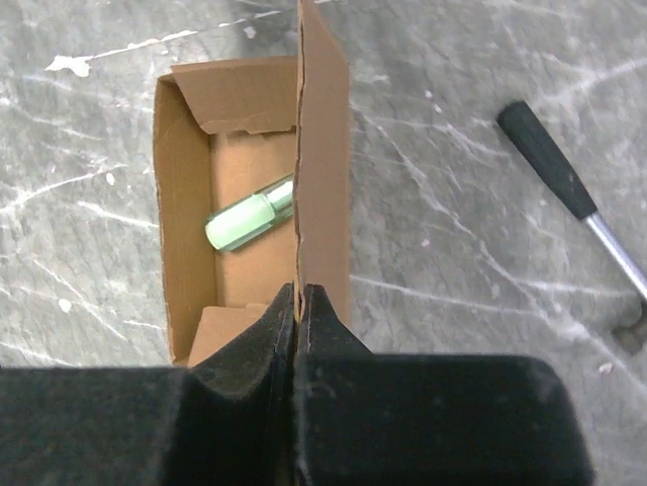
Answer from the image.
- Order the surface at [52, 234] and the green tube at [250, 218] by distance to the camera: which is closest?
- Pretty sure it's the green tube at [250, 218].
